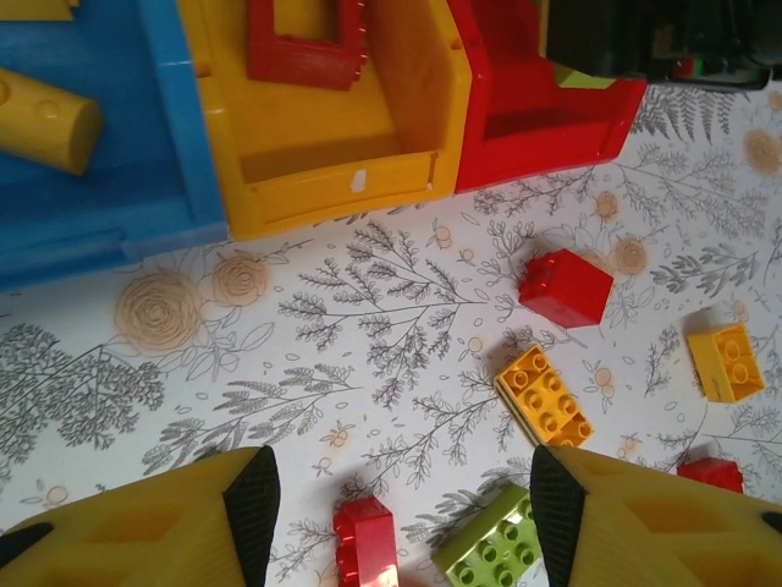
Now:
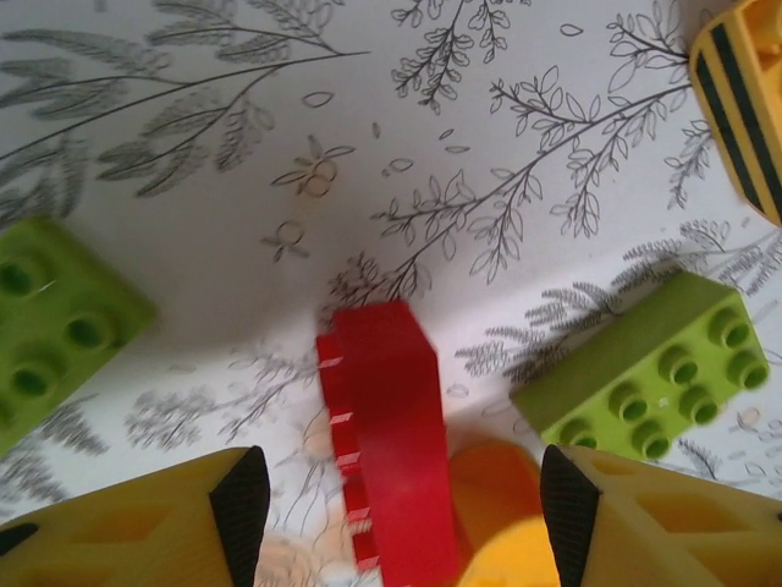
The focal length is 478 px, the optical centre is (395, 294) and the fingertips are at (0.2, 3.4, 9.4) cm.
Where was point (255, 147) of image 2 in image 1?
[314, 425]
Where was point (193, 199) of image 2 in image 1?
[285, 447]
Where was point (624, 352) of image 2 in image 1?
[484, 525]
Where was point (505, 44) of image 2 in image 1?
[417, 383]
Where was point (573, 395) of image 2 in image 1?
[461, 550]
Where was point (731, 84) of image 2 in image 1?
[508, 399]
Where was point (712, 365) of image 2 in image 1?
[526, 530]
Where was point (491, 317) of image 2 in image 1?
[418, 508]
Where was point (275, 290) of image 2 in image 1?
[314, 491]
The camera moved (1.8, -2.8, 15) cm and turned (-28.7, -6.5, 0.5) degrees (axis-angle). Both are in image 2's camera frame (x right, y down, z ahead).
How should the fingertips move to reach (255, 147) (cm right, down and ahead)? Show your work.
Match in image 1: (314, 425)
Lens distortion: small
With the camera's turn undone = (314, 425) rotated by (28.7, 6.5, -0.5) degrees = (371, 180)
Disparity in x = 371 − 255 = 116 px
Pixels from centre = 371 − 395 = -24 px
Depth = (focal length × move right − pixels from centre × move ahead) / disparity = (478 × 1.8 − (-24) × 15) / 116 = (860.4 − (-360)) / 116 = 1220.4 / 116 = 10.5 cm
Right of the camera = (x − centre x) × depth / focal length = (255 − 395) × 10.5 / 478 = -3.1 cm
Down from the camera = (y − centre y) × depth / focal length = (147 − 294) × 10.5 / 478 = -3.2 cm
From the fingertips = (right, down, depth) − fingertips = (-3.1, -3.2, 10.5) − (0.2, 3.4, 9.4) = (-3.3, -6.6, 1.1) cm
Would closing now pinch that exact spot? no
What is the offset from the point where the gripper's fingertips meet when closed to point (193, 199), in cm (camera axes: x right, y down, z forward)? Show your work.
Match in image 1: (285, 447)
Lens distortion: small
With the camera's turn undone = (285, 447) rotated by (28.7, 6.5, -0.5) degrees = (345, 201)
Disparity in x = 345 − 193 = 152 px
Pixels from centre = 345 − 395 = -50 px
Depth = (focal length × move right − pixels from centre × move ahead) / disparity = (478 × 1.8 − (-50) × 15) / 152 = (860.4 − (-750)) / 152 = 1610.4 / 152 = 10.6 cm
Right of the camera = (x − centre x) × depth / focal length = (193 − 395) × 10.6 / 478 = -4.5 cm
Down from the camera = (y − centre y) × depth / focal length = (199 − 294) × 10.6 / 478 = -2.1 cm
From the fingertips = (right, down, depth) − fingertips = (-4.5, -2.1, 10.6) − (0.2, 3.4, 9.4) = (-4.7, -5.5, 1.2) cm
Would closing now pinch that exact spot? no
